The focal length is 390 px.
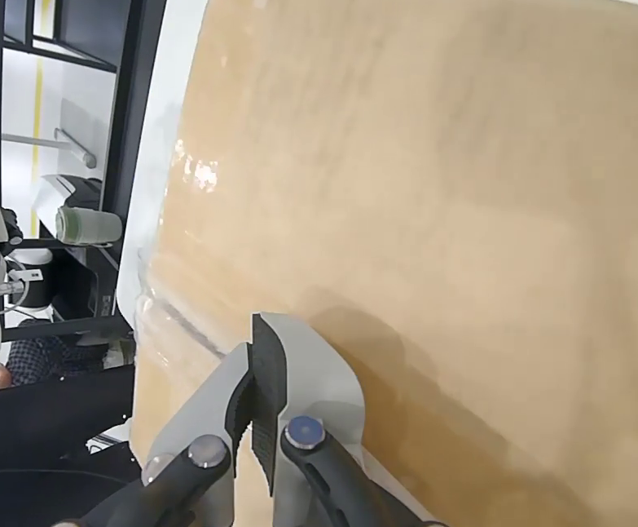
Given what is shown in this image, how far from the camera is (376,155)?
110 mm

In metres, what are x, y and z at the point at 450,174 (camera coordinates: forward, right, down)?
(0.098, 0.030, -0.020)

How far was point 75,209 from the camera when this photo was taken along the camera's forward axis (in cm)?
84.4

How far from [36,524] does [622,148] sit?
2.878 feet

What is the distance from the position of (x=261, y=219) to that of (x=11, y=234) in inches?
8.09

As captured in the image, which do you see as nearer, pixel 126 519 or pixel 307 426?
pixel 126 519

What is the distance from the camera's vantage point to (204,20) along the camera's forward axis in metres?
0.149

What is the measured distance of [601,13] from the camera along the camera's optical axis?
80 millimetres

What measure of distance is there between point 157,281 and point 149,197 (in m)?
0.357

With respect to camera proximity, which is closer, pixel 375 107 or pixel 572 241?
pixel 572 241

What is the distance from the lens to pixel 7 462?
58.1 centimetres

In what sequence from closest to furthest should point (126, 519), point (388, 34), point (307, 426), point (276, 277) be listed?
point (126, 519) → point (307, 426) → point (388, 34) → point (276, 277)

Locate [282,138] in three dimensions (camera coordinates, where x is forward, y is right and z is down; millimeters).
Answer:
(129, -12, -39)

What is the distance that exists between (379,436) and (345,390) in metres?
0.030

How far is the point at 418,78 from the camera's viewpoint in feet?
0.337

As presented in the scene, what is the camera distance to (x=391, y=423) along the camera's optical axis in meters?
0.108

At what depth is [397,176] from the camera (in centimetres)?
10.6

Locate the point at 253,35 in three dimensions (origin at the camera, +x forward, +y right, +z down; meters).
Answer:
(0.135, -0.021, -0.074)

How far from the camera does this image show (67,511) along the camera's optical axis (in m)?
0.615

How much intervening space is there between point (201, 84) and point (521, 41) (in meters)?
0.107

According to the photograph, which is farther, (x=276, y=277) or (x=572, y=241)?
(x=276, y=277)

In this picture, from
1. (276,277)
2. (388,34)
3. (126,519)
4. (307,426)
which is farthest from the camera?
(276,277)

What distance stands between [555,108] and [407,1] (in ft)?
0.150
